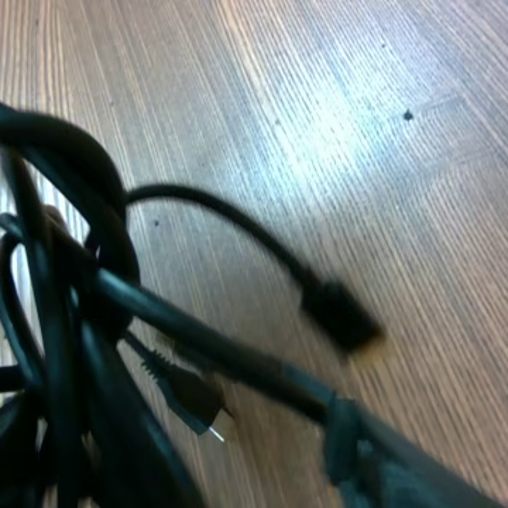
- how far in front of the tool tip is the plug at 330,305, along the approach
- 4.7 inches.
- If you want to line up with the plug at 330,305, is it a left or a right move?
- Right.
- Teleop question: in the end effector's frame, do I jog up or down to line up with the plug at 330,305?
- Down.
